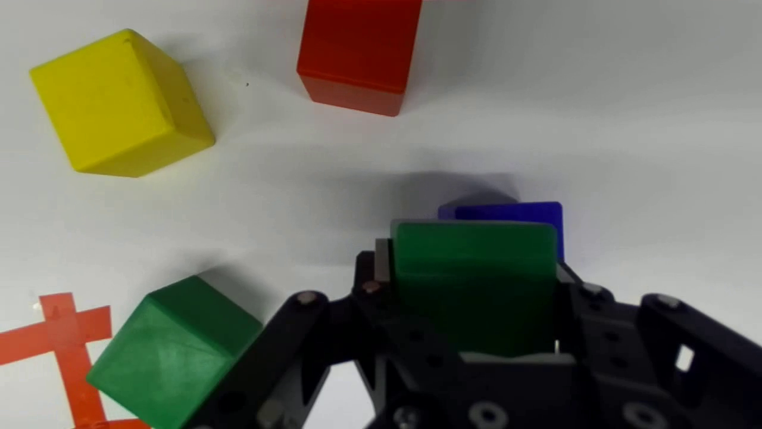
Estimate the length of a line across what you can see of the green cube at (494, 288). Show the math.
Real span: about 5.1 cm
Edges: (397, 287), (553, 290)
Span in the image = sqrt((553 - 397)^2 + (290 - 287)^2) = 156 px
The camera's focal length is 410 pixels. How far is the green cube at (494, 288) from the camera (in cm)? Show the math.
Distance from the camera = focal length * real span / span in the image = 410 * 5.1 / 156 = 13.4 cm
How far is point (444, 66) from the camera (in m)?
0.231
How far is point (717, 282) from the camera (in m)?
0.236
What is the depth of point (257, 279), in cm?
23.2
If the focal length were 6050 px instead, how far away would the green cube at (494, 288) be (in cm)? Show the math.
Distance from the camera = focal length * real span / span in the image = 6050 * 5.1 / 156 = 197.8 cm
